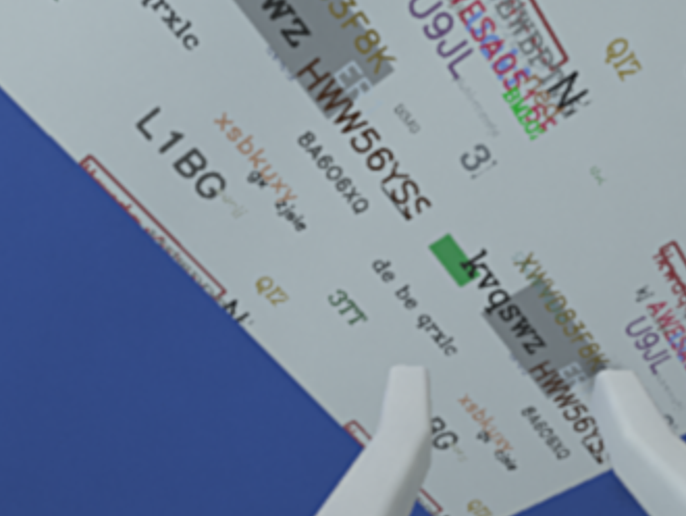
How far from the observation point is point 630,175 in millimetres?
225

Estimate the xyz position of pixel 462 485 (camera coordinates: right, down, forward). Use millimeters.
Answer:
(61, 115, 310)

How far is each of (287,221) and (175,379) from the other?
10.1 centimetres

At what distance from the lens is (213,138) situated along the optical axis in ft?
0.760

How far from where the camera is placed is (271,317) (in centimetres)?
26.9

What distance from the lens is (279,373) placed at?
28.6cm

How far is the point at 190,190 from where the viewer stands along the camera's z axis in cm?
24.3

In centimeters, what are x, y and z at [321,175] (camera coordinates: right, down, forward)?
(-0.8, -3.2, 23.5)

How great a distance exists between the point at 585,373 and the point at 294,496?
6.35 inches

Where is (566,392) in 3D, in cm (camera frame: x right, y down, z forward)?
(10.3, 6.2, 27.7)

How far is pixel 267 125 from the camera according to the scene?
22.8 centimetres

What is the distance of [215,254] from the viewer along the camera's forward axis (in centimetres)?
25.6

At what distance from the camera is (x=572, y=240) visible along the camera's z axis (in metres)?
0.240

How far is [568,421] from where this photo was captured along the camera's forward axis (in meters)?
0.285
